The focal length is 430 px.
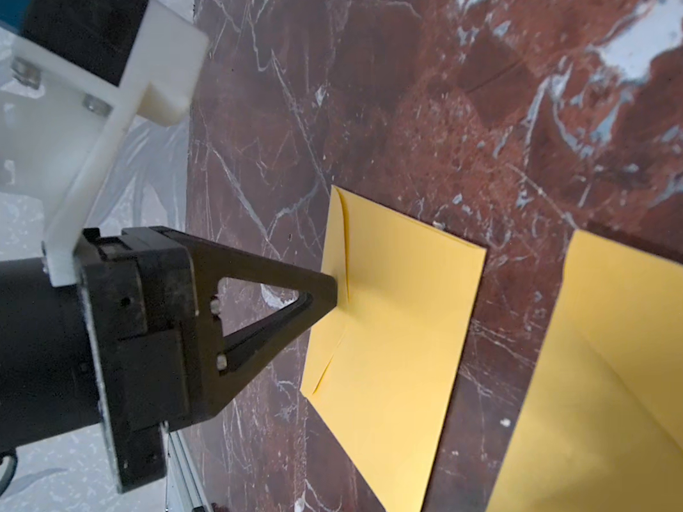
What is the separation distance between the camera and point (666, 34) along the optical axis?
8.9 centimetres

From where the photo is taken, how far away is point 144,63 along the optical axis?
0.500ft

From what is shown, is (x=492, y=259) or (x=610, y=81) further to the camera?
(x=492, y=259)

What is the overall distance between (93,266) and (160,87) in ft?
0.207

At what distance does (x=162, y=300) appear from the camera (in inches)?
5.26

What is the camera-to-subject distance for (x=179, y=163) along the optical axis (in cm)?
62.0

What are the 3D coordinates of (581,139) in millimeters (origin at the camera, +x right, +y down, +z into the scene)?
(62, -28, 106)

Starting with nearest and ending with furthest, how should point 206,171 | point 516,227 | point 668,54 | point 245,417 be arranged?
point 668,54
point 516,227
point 245,417
point 206,171

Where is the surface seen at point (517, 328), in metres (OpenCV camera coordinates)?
(0.052, 0.020, 0.120)

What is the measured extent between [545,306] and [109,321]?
11.8cm

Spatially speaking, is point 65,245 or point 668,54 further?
point 65,245

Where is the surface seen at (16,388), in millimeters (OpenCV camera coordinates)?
(-92, 36, 137)

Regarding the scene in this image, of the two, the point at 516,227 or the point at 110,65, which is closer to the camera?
the point at 516,227

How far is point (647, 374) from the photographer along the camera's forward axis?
86 millimetres

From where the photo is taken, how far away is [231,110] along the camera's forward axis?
1.303ft

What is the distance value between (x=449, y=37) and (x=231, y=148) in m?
0.275

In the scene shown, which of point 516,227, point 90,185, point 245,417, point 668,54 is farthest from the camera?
point 245,417

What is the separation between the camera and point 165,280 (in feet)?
0.438

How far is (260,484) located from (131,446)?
208 mm

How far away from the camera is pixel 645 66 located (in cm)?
9.3

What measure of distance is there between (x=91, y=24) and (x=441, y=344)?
5.63 inches

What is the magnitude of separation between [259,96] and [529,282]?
0.878 ft

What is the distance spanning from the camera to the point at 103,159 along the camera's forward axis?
146 millimetres
